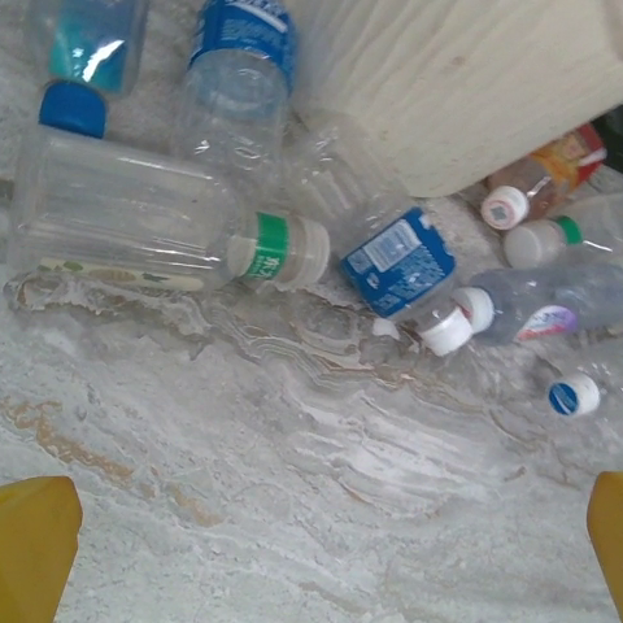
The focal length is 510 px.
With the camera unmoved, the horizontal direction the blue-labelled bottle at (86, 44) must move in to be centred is right.
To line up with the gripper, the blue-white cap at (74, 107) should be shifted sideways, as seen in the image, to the right.
